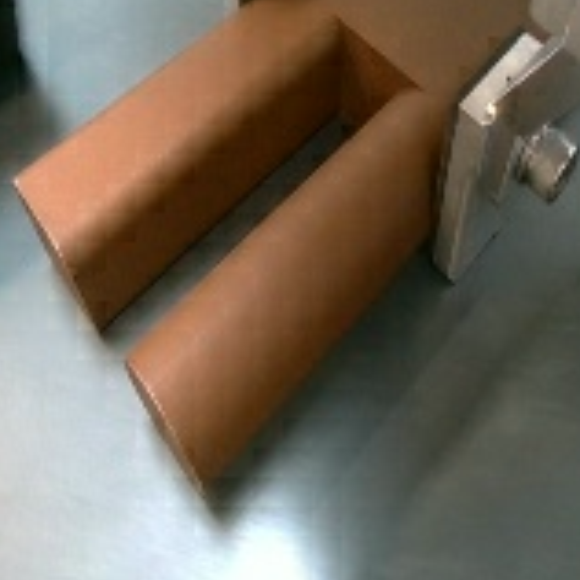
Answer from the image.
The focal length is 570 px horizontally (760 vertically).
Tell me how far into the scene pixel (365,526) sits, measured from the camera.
About 11.0 cm from the camera.
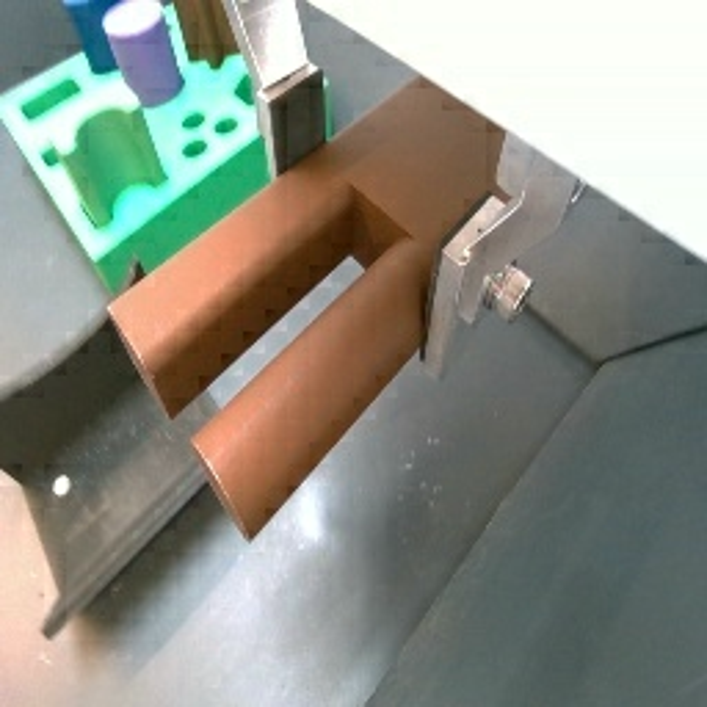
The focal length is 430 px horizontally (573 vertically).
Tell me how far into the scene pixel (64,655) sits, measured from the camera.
About 23.9 cm from the camera.
